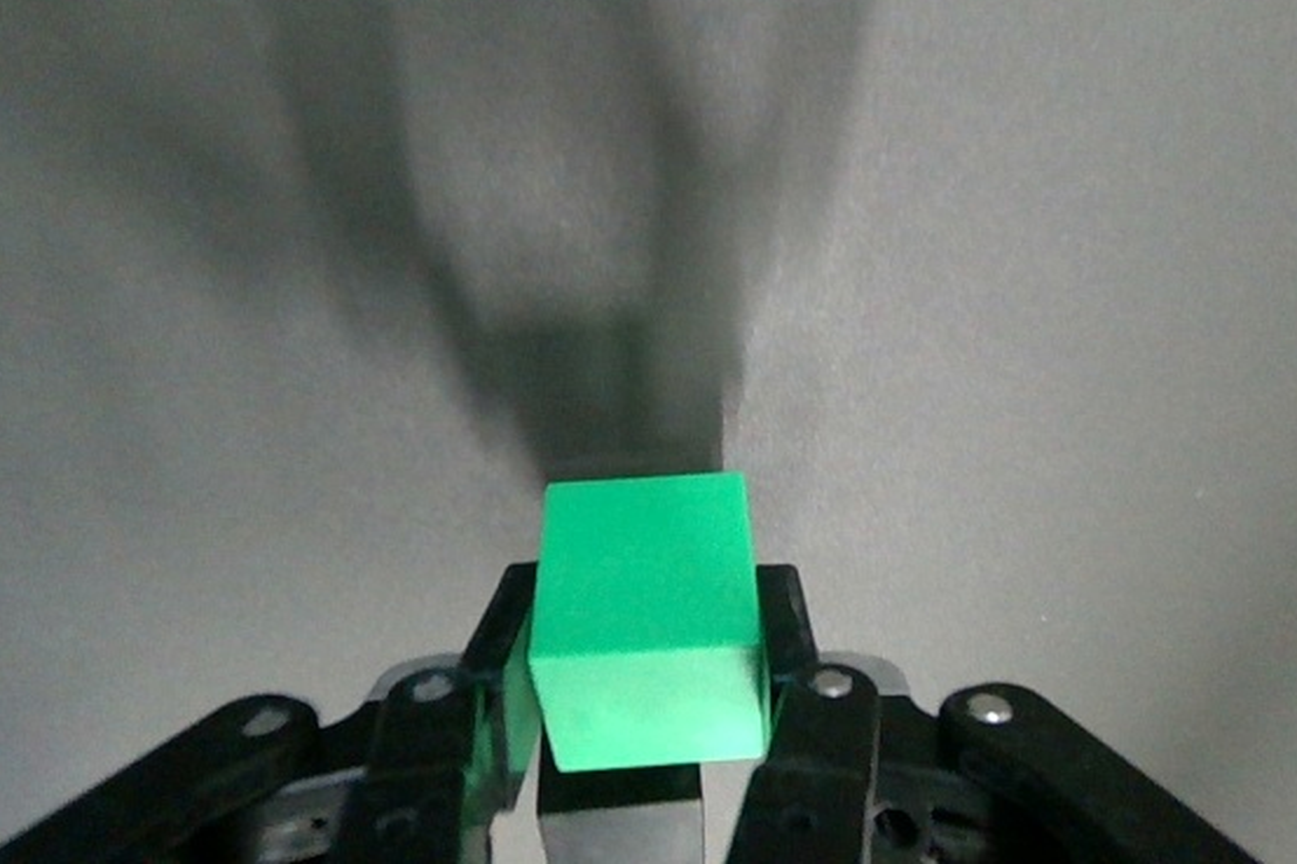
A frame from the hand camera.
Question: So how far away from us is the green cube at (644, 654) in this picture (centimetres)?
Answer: Depth: 12.8 cm.

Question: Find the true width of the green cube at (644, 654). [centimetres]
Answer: Best guess: 3.3 cm.

